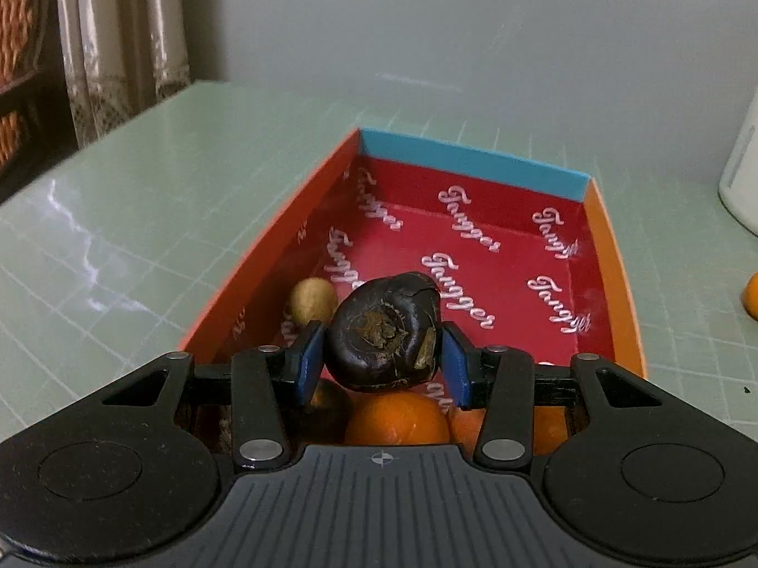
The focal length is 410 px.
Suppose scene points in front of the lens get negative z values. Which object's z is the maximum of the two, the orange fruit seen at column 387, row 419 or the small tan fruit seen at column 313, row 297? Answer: The orange fruit.
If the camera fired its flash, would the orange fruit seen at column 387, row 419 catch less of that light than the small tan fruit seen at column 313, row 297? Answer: No.
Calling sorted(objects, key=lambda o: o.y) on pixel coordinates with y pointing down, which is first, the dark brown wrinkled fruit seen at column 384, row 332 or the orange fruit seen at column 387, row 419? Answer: The dark brown wrinkled fruit.
